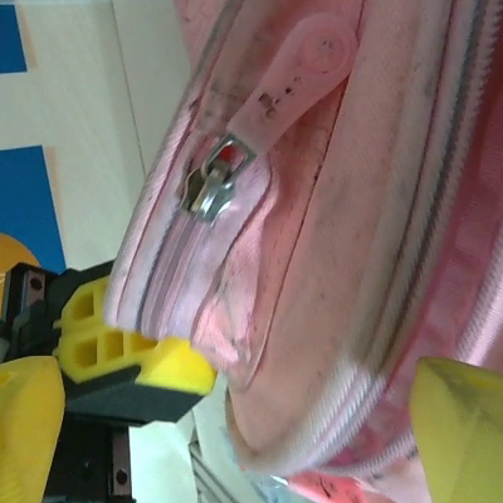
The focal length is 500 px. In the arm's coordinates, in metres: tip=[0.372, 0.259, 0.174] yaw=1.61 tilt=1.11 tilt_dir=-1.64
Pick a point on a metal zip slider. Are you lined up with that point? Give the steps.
Metal zip slider: at (204, 186)
Spot straight below the gripper: (317, 354)
Offset right in the image ≈ -0.018 m
Offset up in the image ≈ 0.034 m
Image right, in the arm's axes = (cos(yaw), sin(yaw)) = (cos(1.61), sin(1.61)) = (-0.039, 0.999)
Image up, in the arm's axes = (-sin(yaw), cos(yaw)) = (-0.999, -0.039)
Move = offset right × image right + offset up × image up = -0.018 × (-0.039, 0.999) + 0.034 × (-0.999, -0.039) = (-0.033, -0.019) m
Goal = tip + move = (0.372, 0.259) + (-0.033, -0.019) = (0.339, 0.240) m
Length of the move = √((-0.033)² + (-0.019)²) = 0.038 m
Lined up (within 0.02 m)? 0.038 ≥ 0.02, so no
